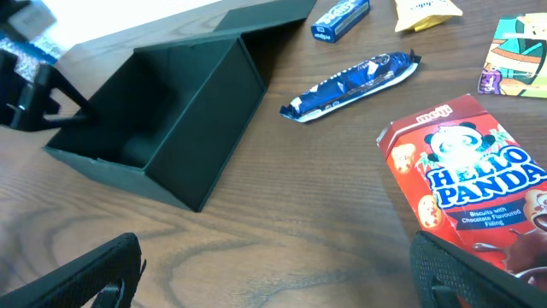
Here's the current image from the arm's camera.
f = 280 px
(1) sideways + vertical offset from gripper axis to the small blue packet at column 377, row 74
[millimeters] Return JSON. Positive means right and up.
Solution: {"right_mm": 105, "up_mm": 28}
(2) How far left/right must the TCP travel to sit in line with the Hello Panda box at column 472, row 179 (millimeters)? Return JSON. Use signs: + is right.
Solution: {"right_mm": 120}
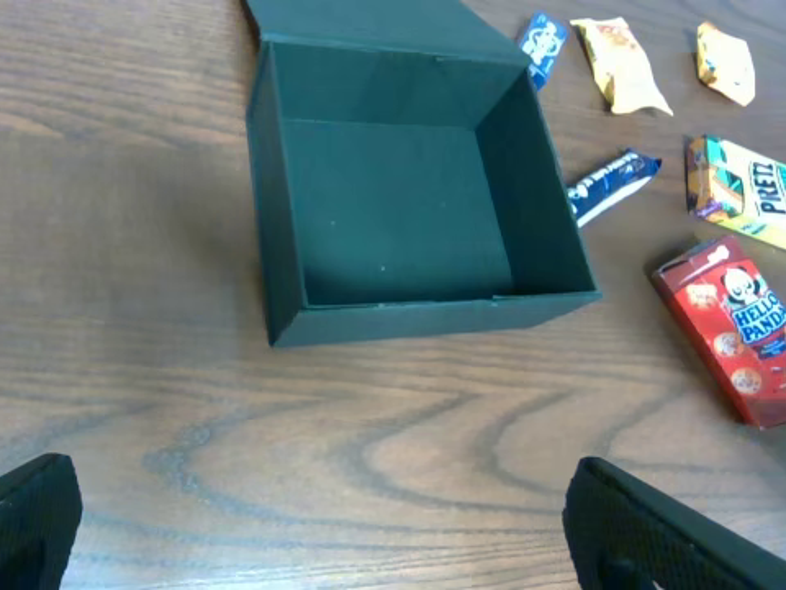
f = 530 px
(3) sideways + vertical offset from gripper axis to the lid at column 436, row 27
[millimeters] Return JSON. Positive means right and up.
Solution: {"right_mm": 89, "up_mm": 79}
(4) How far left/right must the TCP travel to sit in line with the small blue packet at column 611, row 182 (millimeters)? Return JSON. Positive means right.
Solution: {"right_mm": 247}
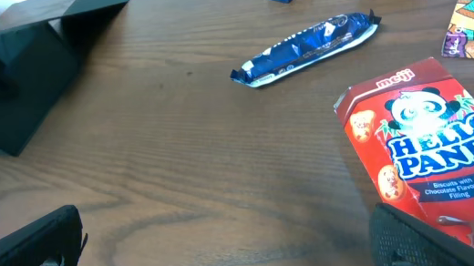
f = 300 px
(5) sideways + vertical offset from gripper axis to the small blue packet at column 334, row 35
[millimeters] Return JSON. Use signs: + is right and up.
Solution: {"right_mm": 104, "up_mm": 28}
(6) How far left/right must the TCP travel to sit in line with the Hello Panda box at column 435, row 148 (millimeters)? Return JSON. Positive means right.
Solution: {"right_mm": 120}
